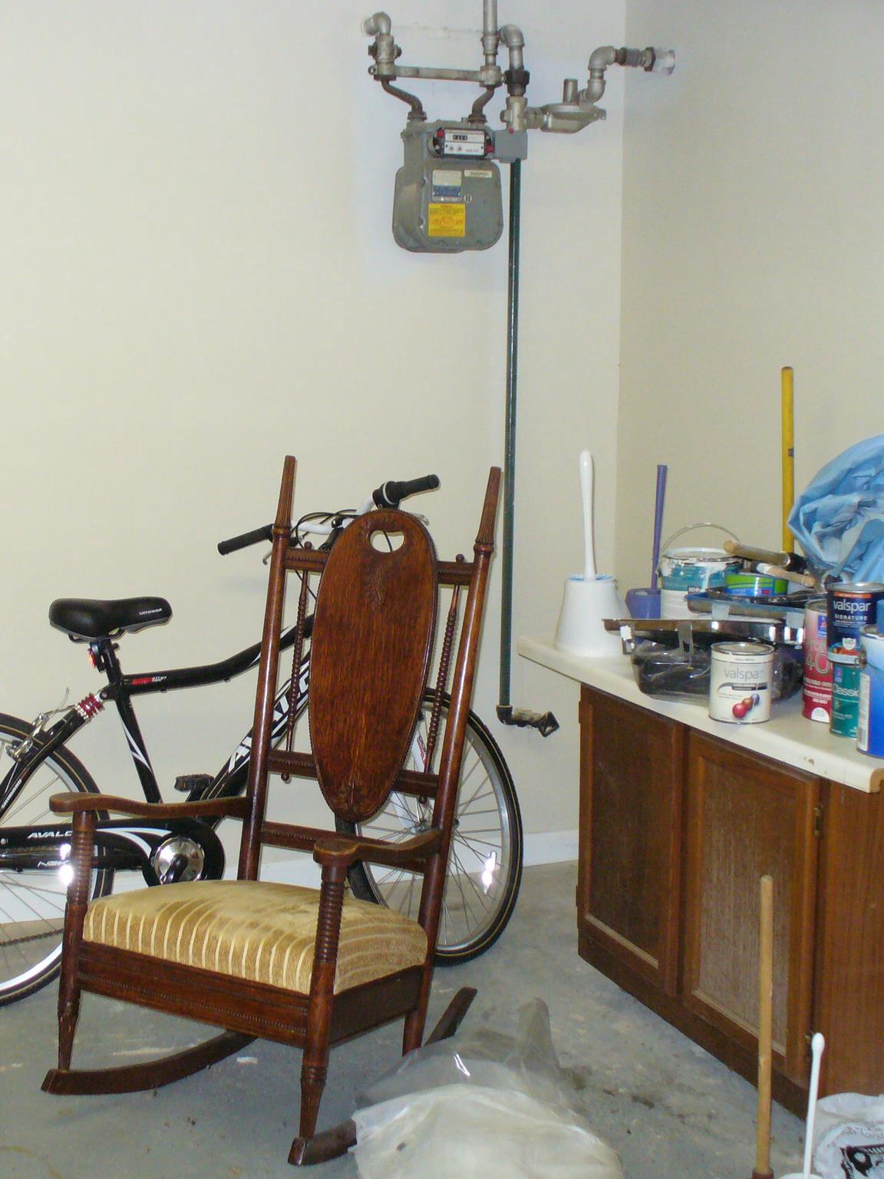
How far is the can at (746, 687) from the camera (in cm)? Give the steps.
Edge pixels: (742, 641), (742, 724)
Actual size: about 14.8 cm
Size in the image = 724 - 641 = 83 px
Focal length: about 1680 px
Distance from the camera = focal length * actual size / size in the image = 1680 * 14.8 / 83 = 299.6 cm
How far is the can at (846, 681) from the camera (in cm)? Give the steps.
Edge pixels: (846, 638), (846, 737)
Actual size: about 17.1 cm
Size in the image = 737 - 638 = 99 px
Distance from the camera = focal length * actual size / size in the image = 1680 * 17.1 / 99 = 290.2 cm
